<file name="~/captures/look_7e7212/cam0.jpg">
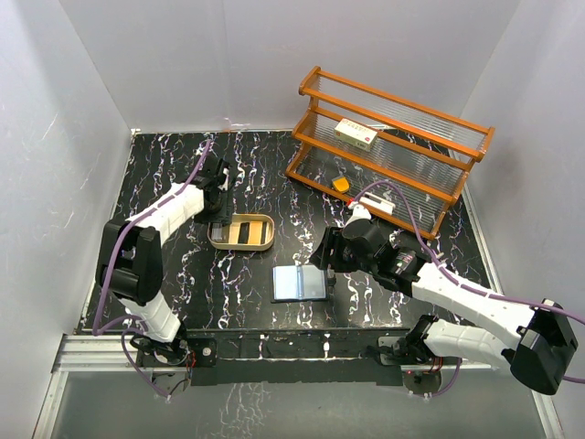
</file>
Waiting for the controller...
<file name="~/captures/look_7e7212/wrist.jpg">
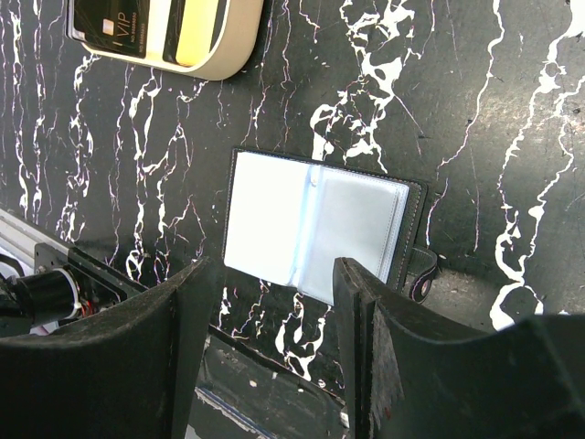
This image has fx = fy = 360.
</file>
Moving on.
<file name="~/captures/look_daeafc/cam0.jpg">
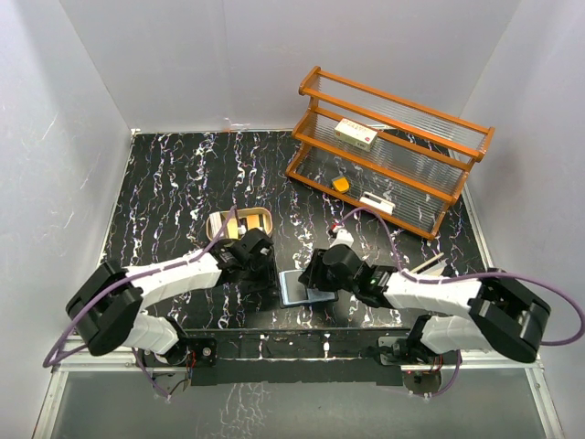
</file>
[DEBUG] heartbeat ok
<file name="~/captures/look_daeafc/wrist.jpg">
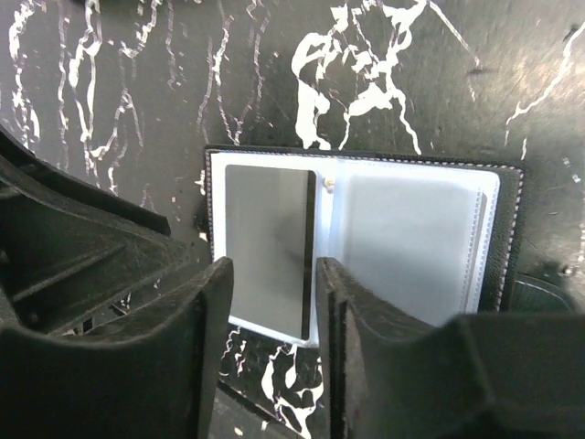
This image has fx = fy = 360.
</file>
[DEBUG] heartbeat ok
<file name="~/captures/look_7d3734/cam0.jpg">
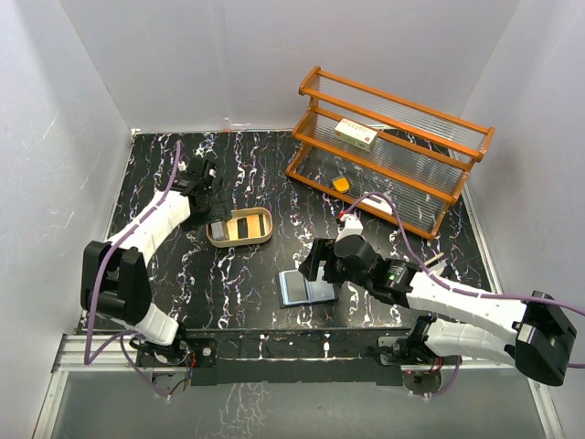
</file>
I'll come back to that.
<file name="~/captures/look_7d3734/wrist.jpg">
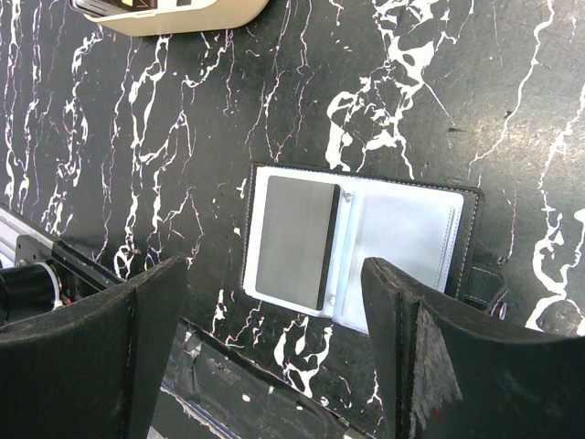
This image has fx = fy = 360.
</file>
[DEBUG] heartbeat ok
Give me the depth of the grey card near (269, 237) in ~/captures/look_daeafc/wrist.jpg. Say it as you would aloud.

eighteen centimetres

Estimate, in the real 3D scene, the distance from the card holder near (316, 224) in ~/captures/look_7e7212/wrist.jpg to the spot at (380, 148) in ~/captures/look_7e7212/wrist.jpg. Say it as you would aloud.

seven centimetres

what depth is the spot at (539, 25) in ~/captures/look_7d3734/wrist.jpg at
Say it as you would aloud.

eighteen centimetres

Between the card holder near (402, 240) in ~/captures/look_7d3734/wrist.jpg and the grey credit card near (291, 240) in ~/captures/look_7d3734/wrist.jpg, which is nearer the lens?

the card holder

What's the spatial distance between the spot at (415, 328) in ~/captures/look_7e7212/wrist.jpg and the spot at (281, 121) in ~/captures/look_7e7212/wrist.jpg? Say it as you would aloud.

twenty-three centimetres

